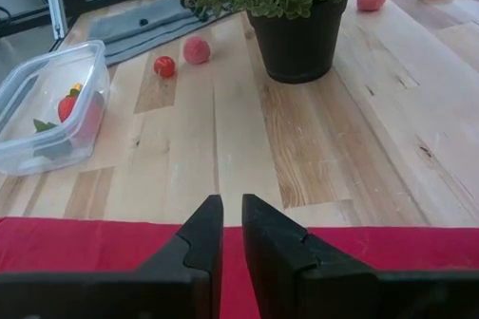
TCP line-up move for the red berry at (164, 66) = Left by 5 centimeters, up by 2 centimeters
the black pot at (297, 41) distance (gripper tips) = 20 centimeters
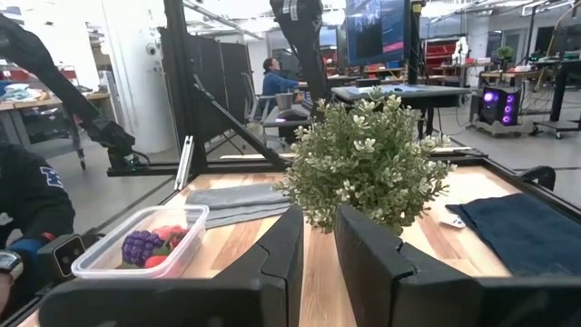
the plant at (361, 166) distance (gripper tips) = 19 centimeters
